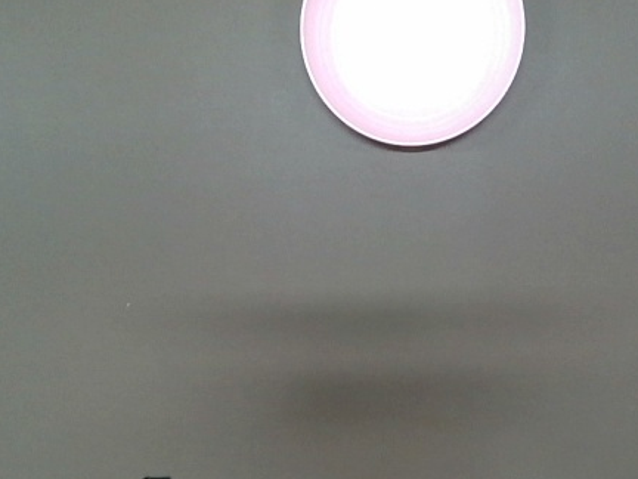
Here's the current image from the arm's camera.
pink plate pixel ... (412, 30)
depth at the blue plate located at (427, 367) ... blue plate not visible
